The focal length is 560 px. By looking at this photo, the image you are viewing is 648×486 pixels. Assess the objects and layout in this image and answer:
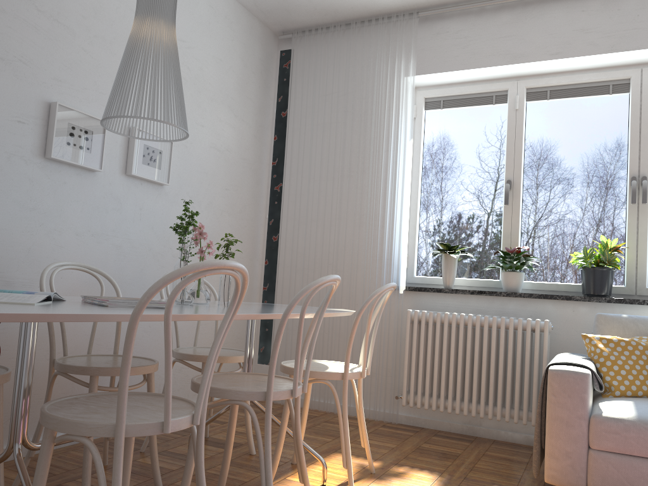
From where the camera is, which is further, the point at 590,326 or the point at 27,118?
the point at 590,326

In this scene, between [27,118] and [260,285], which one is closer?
[27,118]

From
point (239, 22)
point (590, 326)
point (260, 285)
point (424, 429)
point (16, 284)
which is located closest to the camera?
point (16, 284)

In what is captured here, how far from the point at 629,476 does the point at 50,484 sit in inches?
92.2

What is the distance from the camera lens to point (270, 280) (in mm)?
4416

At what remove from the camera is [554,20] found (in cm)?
364

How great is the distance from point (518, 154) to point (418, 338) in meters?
1.45

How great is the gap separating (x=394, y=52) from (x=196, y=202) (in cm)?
177

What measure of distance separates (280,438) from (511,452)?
156cm

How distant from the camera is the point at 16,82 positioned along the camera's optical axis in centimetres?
255

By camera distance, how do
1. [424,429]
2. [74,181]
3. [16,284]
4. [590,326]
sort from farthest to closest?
[424,429] > [590,326] > [74,181] > [16,284]

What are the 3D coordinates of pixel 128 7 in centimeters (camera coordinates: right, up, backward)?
(-109, 137, -314)

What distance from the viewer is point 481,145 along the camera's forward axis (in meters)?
4.03

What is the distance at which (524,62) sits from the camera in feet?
12.1

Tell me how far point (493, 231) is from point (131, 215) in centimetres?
240

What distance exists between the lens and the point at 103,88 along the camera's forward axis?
2.99 meters

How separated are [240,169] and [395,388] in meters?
1.92

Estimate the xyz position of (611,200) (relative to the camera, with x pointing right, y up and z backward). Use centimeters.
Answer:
(186, 34, -363)

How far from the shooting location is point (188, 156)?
3626 millimetres

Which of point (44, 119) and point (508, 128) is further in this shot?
point (508, 128)

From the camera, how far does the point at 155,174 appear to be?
10.8 feet

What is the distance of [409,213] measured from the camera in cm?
418

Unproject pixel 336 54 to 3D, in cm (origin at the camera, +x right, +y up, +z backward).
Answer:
(10, 149, -422)
